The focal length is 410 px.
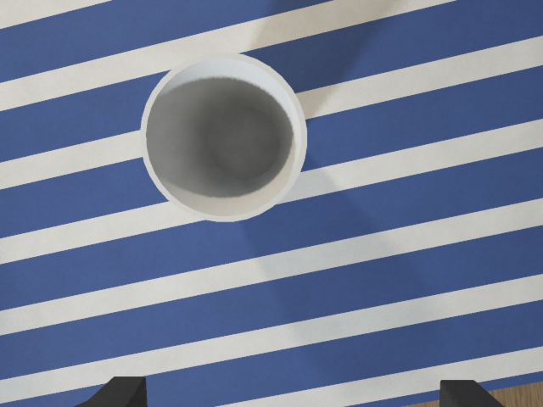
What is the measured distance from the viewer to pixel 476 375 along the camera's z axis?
319 millimetres

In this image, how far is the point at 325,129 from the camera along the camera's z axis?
0.30 meters

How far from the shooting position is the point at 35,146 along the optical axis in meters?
0.31

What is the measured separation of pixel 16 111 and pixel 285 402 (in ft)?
1.01

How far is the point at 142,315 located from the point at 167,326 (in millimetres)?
21

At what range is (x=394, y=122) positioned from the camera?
0.977 feet

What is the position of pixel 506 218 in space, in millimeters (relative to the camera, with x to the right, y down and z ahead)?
(174, 11, 303)

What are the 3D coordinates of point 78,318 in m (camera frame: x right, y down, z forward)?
(-0.154, 0.092, 0.327)

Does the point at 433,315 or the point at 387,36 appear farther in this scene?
the point at 433,315

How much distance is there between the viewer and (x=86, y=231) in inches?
12.50

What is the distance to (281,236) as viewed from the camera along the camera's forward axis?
31.2cm

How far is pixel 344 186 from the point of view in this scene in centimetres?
30.5

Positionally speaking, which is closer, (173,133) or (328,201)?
(173,133)

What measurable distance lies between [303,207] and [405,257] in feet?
0.28

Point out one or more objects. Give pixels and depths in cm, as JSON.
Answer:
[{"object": "cup", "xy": [223, 136], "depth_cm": 30.0}]

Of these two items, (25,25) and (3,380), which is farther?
(3,380)

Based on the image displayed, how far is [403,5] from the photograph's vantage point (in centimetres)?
28.8

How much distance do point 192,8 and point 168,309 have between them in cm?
22.7
